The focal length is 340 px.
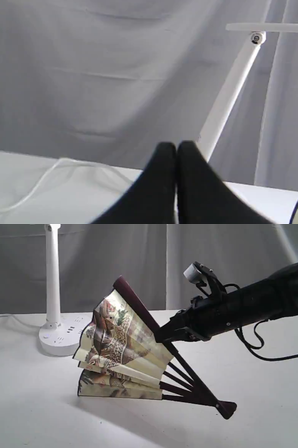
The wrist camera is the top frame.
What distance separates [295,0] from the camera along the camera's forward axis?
1310 mm

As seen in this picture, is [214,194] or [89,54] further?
[89,54]

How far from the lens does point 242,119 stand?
1450 millimetres

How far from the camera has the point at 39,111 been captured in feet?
5.15

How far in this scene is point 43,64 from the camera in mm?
1515

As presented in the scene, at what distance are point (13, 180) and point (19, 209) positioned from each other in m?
0.09

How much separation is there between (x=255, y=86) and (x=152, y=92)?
0.44 meters

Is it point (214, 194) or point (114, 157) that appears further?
point (114, 157)

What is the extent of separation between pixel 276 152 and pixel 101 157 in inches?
30.28

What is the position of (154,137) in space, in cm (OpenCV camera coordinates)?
(2.6, 11.3, 153.8)

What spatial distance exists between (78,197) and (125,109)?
0.92 meters

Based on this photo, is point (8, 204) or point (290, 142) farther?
point (290, 142)

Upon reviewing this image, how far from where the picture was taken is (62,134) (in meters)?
1.58

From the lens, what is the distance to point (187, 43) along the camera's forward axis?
1.43m

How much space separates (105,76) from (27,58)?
0.34 metres

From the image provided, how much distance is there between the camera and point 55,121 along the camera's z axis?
5.158 ft

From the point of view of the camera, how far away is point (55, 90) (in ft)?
5.05

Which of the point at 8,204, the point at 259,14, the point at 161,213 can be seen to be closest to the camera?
the point at 161,213

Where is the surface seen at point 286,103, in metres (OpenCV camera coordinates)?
(0.569, -0.035, 1.401)

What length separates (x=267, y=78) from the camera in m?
1.39

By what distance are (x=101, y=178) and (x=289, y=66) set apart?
98.9cm

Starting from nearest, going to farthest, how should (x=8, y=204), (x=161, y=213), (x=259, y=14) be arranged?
(x=161, y=213) → (x=8, y=204) → (x=259, y=14)

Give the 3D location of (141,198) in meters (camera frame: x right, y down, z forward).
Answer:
(-0.002, 0.020, 0.081)
